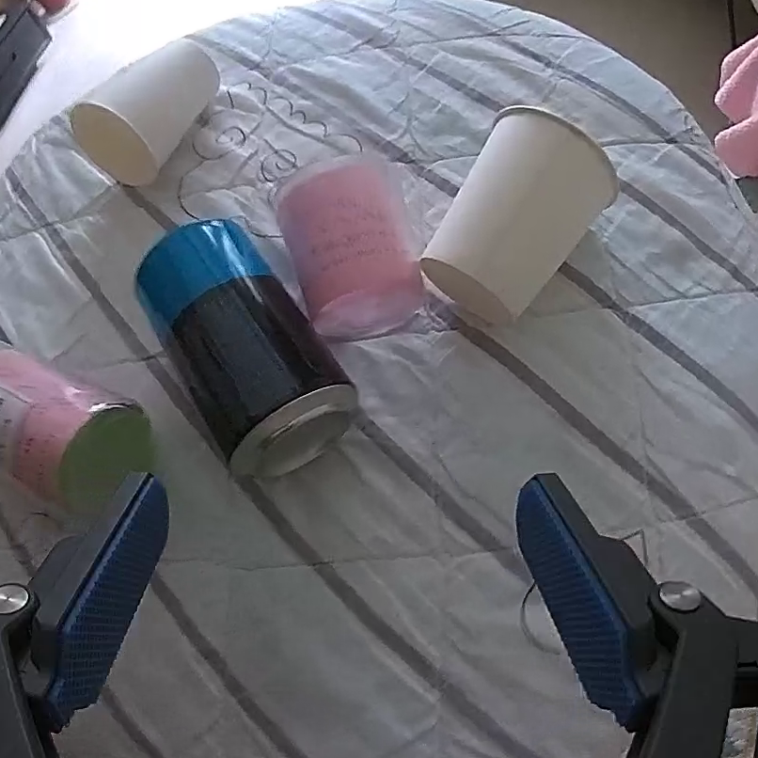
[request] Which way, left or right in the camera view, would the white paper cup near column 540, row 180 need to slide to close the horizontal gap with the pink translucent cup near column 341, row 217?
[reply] left
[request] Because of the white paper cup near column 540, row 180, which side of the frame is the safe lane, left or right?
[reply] left
